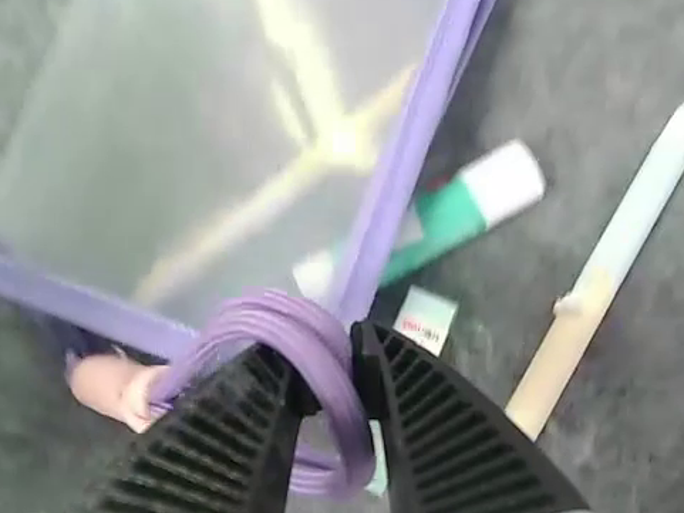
1. Quick one: depth of the surface at 66,9?
Close to 24.5 centimeters.
2. Which one's further back, the surface at 514,472 or the surface at 612,223?
The surface at 612,223 is the more distant one.
3. Camera distance of the surface at 400,104?
The depth is 22.2 centimeters.
4. I want to know how far the surface at 178,168 is from the camera.
About 23.0 centimeters from the camera.
5. I'd like the distance from the camera to the surface at 425,247.
Approximately 20.6 centimeters.
6. What distance separates the surface at 569,279 from the camera?
It's roughly 20.7 centimeters from the lens.
